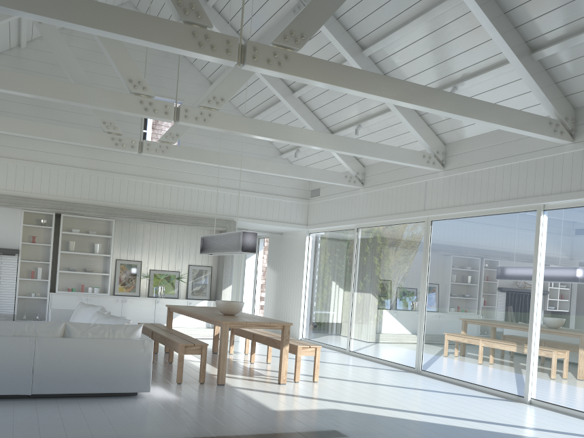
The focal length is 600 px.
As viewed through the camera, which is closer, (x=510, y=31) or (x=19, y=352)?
(x=19, y=352)

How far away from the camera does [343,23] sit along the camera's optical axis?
8.40 meters

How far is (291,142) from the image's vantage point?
7977 mm

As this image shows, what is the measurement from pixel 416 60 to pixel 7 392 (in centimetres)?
615

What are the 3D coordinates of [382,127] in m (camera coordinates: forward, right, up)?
(9.76, 1.46, 1.45)

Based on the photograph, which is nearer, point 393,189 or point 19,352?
point 19,352

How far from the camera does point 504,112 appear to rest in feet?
21.2

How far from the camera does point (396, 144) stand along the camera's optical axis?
9892 millimetres

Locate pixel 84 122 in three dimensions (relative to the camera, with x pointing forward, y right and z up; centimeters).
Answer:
(1139, -379, 174)

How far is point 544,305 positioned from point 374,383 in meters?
2.36

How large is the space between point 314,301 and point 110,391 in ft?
23.3

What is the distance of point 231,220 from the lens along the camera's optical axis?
1239cm

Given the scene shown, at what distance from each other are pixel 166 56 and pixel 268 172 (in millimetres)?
3565

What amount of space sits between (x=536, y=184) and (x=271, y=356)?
176 inches

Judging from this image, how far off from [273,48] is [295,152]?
266 inches

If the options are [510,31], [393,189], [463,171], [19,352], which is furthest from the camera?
[393,189]

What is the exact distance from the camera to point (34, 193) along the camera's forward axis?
35.9 ft

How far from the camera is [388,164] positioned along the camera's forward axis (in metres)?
10.4

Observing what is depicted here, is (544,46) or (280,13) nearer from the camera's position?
(544,46)

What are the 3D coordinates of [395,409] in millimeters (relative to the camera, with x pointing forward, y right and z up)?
(6163, 1099, -2008)

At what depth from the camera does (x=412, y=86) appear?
5.98 metres

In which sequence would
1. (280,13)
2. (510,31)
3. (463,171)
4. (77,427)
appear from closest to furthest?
(77,427) → (510,31) → (463,171) → (280,13)

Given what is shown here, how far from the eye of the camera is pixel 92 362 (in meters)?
5.77
